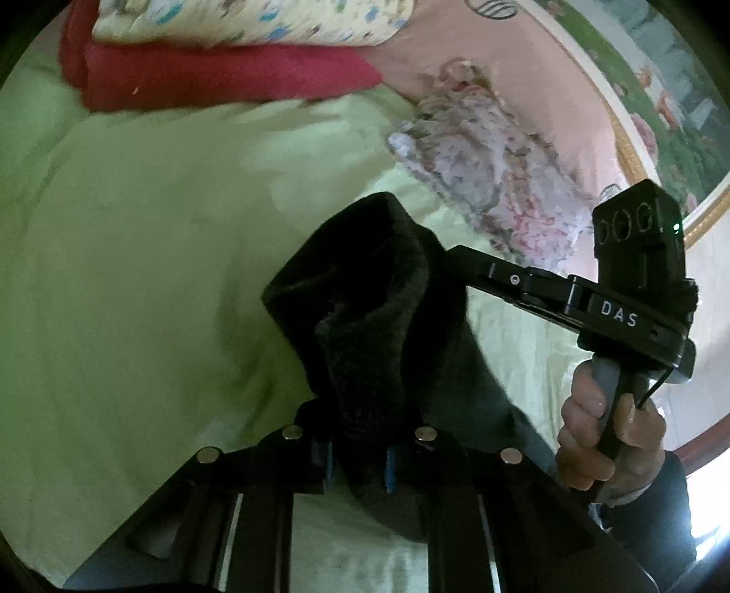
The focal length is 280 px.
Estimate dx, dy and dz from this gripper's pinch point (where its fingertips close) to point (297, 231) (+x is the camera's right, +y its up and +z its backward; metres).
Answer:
(-0.041, 0.086, -0.051)

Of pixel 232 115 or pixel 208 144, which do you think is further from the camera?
pixel 232 115

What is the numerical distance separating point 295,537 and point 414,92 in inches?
24.01

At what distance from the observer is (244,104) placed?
0.674 feet

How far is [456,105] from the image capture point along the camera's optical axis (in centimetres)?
37.4

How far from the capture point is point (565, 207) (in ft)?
1.31

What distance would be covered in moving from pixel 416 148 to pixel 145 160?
37.9cm

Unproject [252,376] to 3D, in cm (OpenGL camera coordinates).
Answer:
(-5.1, -3.3, -12.6)

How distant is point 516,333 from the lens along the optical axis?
347mm

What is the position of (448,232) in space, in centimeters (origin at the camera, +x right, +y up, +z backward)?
(11.1, 9.3, -33.0)

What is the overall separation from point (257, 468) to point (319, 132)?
299 mm

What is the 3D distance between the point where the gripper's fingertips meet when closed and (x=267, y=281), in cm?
7.4

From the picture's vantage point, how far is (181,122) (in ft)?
0.50

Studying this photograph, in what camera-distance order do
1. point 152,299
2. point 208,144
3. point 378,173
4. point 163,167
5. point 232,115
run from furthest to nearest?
point 378,173 > point 232,115 > point 208,144 > point 163,167 > point 152,299

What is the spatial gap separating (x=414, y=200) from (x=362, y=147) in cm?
9.1

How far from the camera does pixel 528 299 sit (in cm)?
12.2

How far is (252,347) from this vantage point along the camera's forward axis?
0.13 metres

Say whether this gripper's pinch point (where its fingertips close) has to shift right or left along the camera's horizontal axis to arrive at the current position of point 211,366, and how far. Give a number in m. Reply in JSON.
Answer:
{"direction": "left", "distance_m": 0.067}

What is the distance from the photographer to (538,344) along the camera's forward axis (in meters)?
0.39

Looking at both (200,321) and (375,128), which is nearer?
(200,321)

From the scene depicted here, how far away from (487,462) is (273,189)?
20.0 cm

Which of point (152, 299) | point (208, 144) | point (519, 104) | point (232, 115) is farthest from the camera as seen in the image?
point (519, 104)

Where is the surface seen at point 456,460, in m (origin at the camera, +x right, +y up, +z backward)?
(0.028, -0.044, -0.069)

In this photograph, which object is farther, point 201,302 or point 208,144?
point 208,144

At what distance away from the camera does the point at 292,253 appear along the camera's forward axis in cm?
17.2

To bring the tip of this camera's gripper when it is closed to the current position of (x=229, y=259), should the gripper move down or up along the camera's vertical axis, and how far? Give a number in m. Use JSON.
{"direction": "up", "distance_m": 0.061}

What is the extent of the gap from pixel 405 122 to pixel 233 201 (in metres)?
0.36
